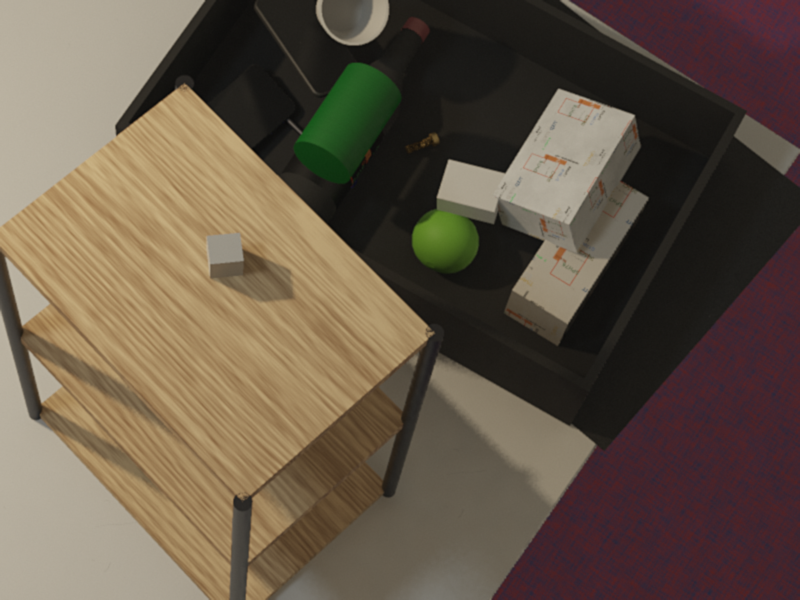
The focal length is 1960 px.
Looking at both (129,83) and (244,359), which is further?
(129,83)

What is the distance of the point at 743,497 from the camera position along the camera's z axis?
304.8cm

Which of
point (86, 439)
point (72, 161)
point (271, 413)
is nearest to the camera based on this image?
point (271, 413)

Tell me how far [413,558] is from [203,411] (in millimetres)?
540

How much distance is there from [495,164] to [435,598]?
530mm

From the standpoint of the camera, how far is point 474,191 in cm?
219.9

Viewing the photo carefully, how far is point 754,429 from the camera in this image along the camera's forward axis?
3092 mm

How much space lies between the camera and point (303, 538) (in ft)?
6.976

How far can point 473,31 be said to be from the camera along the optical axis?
2.393 meters

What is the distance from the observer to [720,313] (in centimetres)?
228.5

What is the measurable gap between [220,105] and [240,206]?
558 millimetres

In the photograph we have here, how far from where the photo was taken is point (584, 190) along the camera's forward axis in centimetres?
217.1

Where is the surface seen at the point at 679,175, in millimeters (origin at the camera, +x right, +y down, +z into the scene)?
(335, -149, 2344)

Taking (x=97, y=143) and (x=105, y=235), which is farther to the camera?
(x=97, y=143)

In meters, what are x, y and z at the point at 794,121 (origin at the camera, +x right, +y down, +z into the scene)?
(0.666, -0.302, 3.306)

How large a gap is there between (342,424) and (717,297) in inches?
22.66

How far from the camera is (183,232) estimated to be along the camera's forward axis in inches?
68.21
